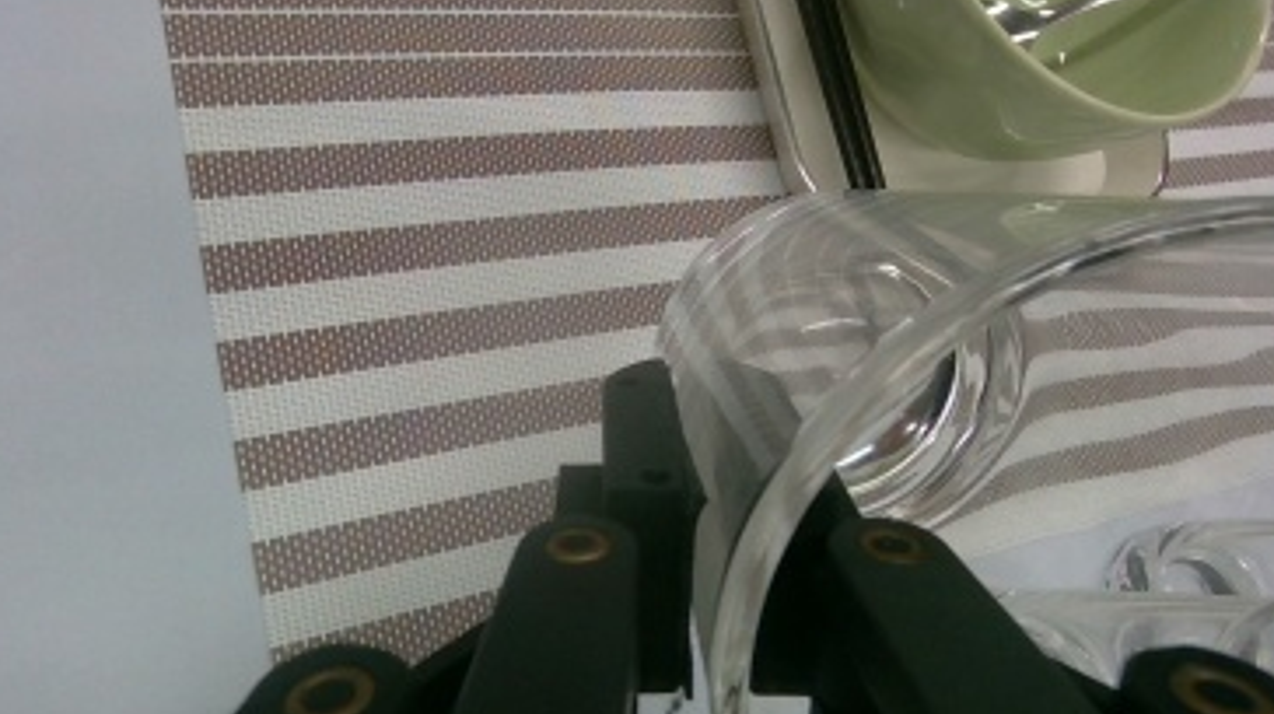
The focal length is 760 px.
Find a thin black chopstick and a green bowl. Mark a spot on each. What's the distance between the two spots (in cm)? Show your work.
Thin black chopstick: at (841, 106), depth ≈ 21.2 cm
Green bowl: at (1156, 54), depth ≈ 22.4 cm
Difference in the image plane ≈ 10.1 cm
Depth difference = 22.4 - 21.2 = 1.2 cm
Straight-line distance = √(difference in the image plane² + depth difference²) = √(10.1² + 1.2²) = 10.2 cm
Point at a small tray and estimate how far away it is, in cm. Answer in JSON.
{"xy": [1125, 169], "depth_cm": 26.1}
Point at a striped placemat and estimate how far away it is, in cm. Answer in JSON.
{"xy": [481, 148], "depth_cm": 19.7}
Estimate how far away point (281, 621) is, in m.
0.163
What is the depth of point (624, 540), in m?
0.074
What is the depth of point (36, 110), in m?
0.165
